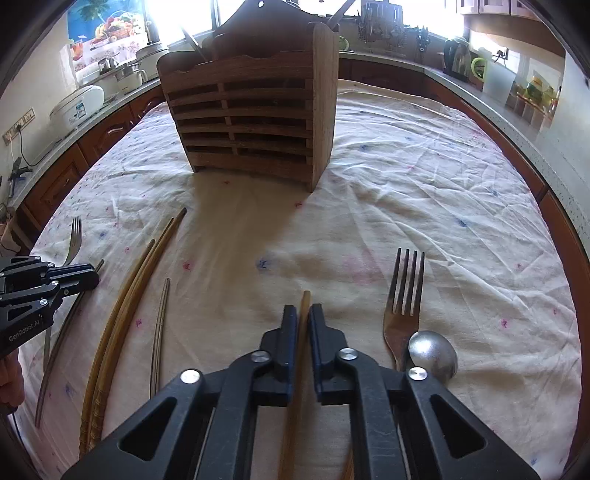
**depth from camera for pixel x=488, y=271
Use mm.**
Pixel x=488, y=271 sits about 133mm away.

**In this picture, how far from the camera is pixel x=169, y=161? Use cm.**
Close to 24.1cm.

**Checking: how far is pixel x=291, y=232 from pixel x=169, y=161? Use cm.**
~20.9cm

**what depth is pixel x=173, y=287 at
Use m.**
Depth: 0.139m.

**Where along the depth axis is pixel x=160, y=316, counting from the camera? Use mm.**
125mm, roughly.

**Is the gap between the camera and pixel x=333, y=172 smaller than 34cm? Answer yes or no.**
Yes.

